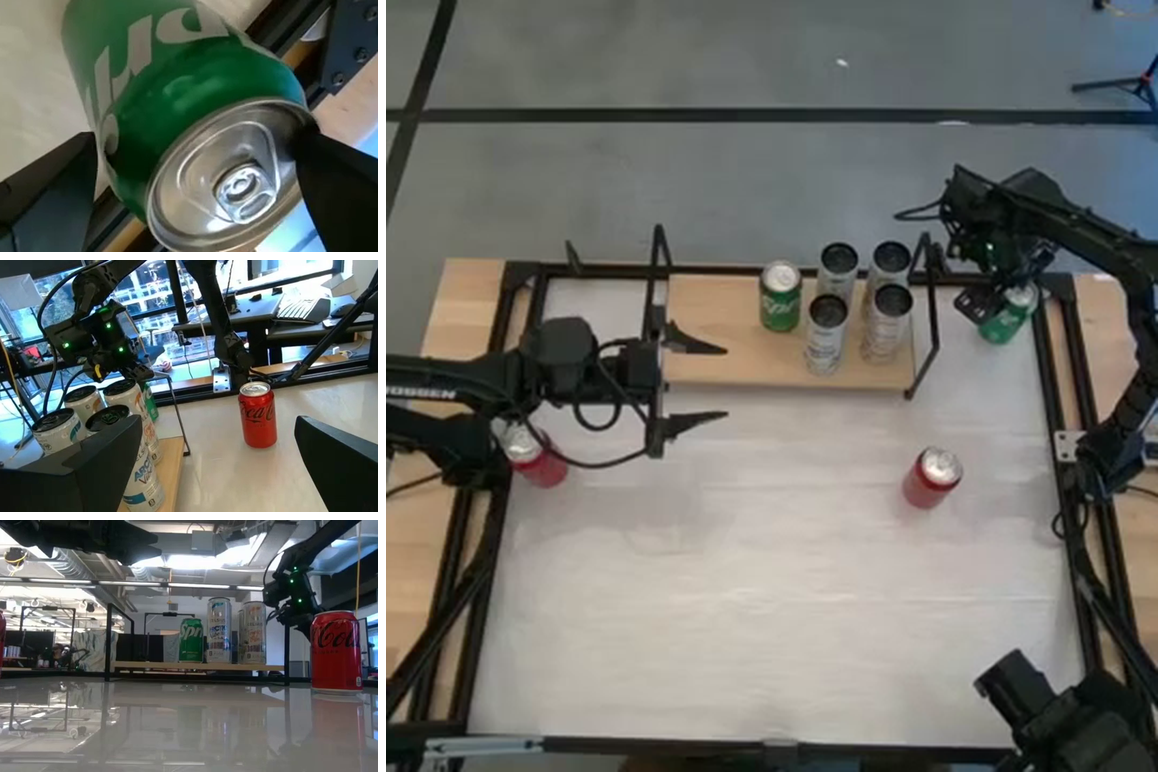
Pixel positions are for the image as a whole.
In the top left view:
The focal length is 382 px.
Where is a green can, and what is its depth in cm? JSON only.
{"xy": [174, 130], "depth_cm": 9.6}
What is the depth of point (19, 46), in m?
0.19
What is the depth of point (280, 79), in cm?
10.2
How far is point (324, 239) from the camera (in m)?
0.09
